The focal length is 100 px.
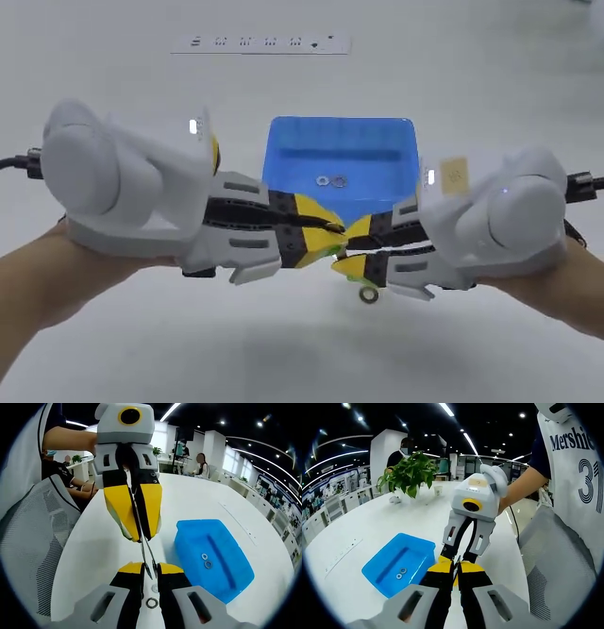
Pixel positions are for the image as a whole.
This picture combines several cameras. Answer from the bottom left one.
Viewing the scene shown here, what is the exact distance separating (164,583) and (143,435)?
6.69 inches

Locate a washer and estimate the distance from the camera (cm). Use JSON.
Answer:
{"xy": [152, 602], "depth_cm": 10.9}

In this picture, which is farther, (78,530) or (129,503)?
(78,530)

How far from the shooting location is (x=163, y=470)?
223.9cm

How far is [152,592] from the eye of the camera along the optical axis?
12.3 centimetres

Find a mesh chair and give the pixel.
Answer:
(33, 544)

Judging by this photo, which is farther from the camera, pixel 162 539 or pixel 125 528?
pixel 162 539

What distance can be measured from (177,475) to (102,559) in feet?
2.631

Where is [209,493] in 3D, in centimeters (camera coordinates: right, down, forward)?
(33.1, -14.3, 49.8)

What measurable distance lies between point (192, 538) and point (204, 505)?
21.3cm

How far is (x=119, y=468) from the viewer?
87 millimetres

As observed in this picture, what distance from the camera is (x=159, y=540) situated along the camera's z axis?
0.212 m

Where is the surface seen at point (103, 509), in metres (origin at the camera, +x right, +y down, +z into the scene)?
(-0.151, -0.027, 0.282)

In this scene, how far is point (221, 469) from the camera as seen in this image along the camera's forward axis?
3250 mm

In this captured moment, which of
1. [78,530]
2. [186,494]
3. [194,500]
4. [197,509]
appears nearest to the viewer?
[78,530]

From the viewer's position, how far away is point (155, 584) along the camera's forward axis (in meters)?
0.134

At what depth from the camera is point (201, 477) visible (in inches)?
71.18

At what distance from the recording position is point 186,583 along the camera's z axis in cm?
6.2

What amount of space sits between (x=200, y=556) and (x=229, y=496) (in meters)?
0.652
